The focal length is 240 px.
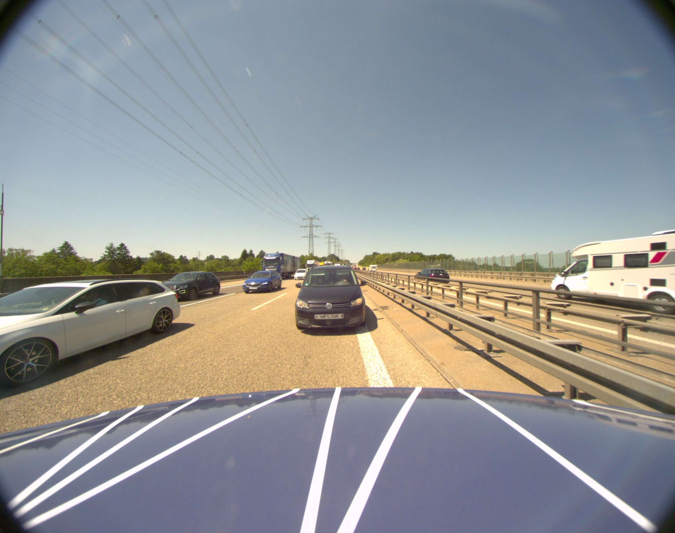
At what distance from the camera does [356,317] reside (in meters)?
5.43

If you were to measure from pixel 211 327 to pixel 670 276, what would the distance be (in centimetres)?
1518

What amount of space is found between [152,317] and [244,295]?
9.74 m

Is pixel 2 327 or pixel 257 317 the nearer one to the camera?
pixel 2 327

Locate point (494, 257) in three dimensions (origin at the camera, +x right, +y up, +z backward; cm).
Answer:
(2422, 186, -3681)

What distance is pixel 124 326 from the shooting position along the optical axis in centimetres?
493

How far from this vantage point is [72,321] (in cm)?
402

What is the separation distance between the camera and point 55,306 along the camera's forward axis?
15.4 ft

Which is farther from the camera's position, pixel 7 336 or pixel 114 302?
pixel 114 302

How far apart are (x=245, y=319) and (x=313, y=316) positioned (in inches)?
151

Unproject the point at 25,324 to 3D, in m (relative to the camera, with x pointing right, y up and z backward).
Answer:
(-4.74, -0.83, -3.59)

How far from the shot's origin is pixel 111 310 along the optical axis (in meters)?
4.74

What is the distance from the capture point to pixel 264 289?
1537 cm

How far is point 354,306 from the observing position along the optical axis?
577 cm

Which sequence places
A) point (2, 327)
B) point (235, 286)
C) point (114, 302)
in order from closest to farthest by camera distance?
point (2, 327)
point (114, 302)
point (235, 286)

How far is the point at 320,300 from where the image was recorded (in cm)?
566

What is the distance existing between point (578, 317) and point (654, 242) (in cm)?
742

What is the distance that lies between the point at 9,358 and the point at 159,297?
118 inches

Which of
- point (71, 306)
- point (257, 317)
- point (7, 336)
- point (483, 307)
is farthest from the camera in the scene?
point (483, 307)

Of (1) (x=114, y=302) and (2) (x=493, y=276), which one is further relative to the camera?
(2) (x=493, y=276)

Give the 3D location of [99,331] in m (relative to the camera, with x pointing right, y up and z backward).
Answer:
(-4.46, -1.15, -4.41)

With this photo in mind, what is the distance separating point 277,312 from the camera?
9225 millimetres

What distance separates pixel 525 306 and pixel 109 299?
31.5 feet
